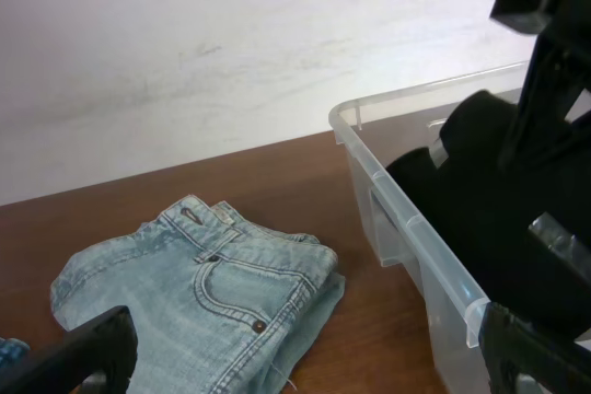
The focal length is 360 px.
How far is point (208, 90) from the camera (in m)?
0.572
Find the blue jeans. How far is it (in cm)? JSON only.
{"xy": [228, 285], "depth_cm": 30.2}
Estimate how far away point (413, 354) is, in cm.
26.2
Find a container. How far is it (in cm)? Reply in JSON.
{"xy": [386, 124], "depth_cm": 34.8}
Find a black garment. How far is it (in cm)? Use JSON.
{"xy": [481, 204], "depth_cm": 23.5}
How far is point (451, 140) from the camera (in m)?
0.258
